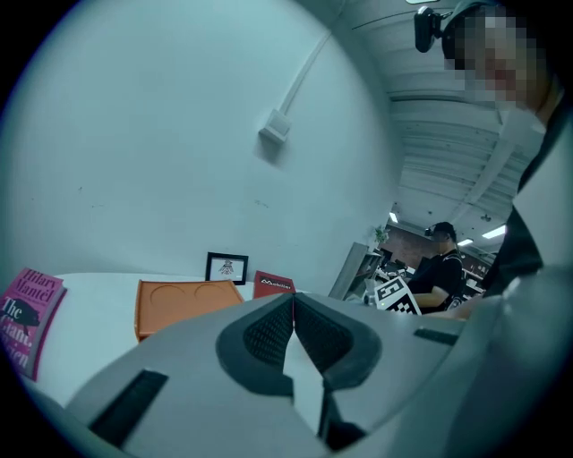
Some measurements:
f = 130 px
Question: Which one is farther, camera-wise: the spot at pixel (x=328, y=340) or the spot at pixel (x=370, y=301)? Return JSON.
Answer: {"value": "spot at pixel (x=370, y=301)"}

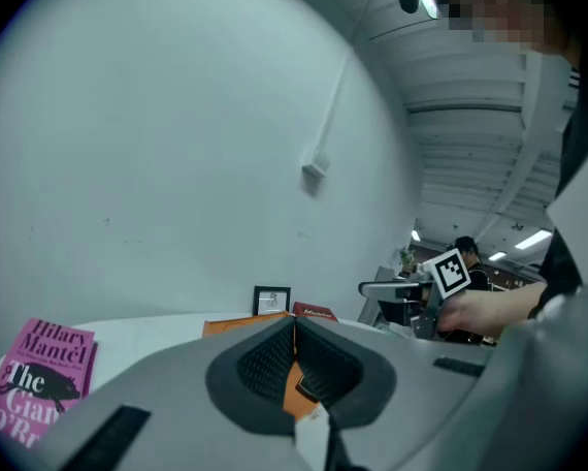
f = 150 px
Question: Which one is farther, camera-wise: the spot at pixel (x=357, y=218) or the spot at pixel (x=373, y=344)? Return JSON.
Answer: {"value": "spot at pixel (x=357, y=218)"}

